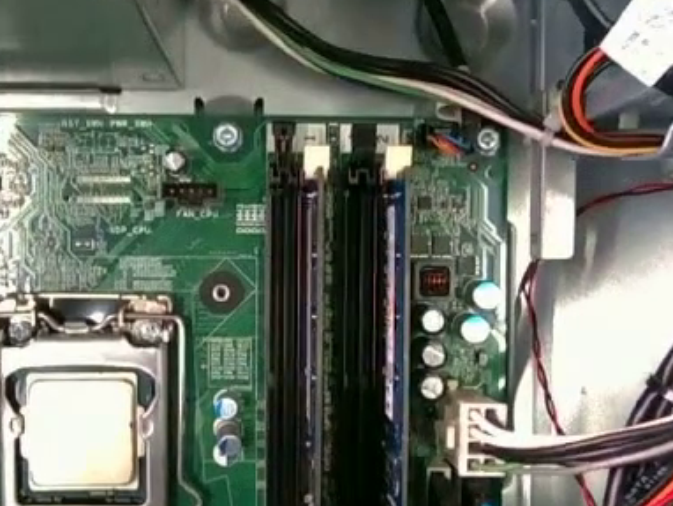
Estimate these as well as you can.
* **the ram at column 395, row 355 or the point at column 576, row 351 farther away:** the point at column 576, row 351
* **the motherboard at column 71, row 221 depth value:** 190 millimetres
* **the point at column 635, row 360 or the point at column 335, row 312 farther away:** the point at column 635, row 360
* **the point at column 566, row 217 depth:** 209 millimetres
* **estimated depth of the point at column 441, row 434:** 186 millimetres
* **the ram at column 395, row 355 to the motherboard at column 71, row 221 straight line:** 96 millimetres
* **the point at column 554, row 367 range from camera:** 216 millimetres
* **the point at column 13, row 92 range from camera:** 194 millimetres
